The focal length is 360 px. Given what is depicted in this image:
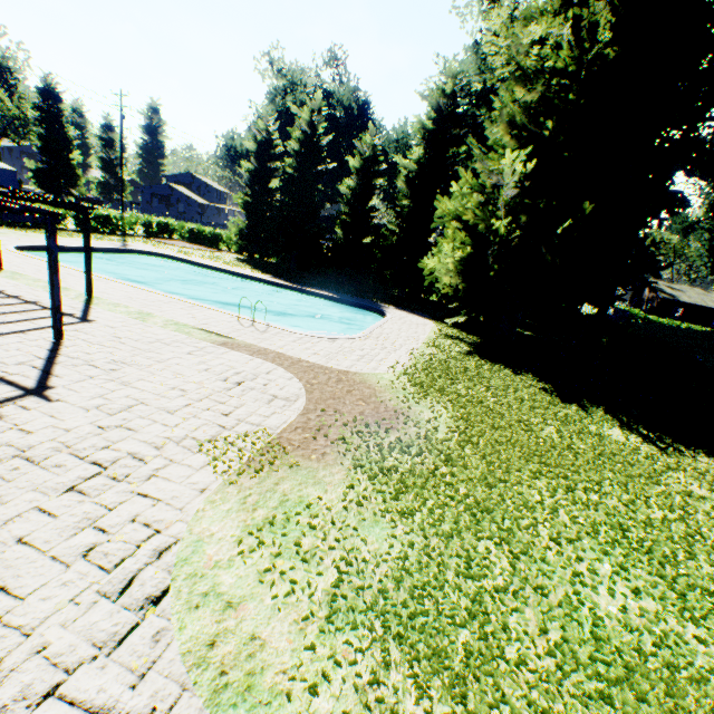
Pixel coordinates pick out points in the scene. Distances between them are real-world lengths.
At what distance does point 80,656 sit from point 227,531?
1764 millimetres

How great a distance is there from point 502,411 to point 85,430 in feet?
33.1

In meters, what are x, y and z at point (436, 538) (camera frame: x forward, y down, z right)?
(5.32, 2.70, 1.19)

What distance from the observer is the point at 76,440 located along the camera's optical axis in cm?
586

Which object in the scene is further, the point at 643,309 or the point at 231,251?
the point at 643,309

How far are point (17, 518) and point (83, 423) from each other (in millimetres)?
2212

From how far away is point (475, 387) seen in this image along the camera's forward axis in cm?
1206

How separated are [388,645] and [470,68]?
41982 mm

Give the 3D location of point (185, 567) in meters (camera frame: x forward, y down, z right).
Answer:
(4.19, 2.47, -2.01)

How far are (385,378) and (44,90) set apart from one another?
209 ft

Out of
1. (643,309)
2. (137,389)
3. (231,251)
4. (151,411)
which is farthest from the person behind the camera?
(643,309)

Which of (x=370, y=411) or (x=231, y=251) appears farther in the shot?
(x=231, y=251)

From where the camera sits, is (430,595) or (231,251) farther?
(231,251)

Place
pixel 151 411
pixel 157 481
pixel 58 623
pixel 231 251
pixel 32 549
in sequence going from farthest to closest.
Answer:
1. pixel 231 251
2. pixel 151 411
3. pixel 157 481
4. pixel 32 549
5. pixel 58 623

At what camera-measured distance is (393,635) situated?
3.87 metres

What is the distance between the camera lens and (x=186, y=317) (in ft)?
43.4

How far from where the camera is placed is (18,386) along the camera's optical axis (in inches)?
274

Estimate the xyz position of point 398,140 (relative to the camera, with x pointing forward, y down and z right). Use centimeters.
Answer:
(3888, -2363, 456)

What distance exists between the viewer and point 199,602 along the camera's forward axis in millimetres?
3844

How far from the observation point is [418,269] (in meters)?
27.8

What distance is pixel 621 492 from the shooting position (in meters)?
7.63

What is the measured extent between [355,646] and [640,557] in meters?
5.05

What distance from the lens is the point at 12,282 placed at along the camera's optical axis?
42.9ft
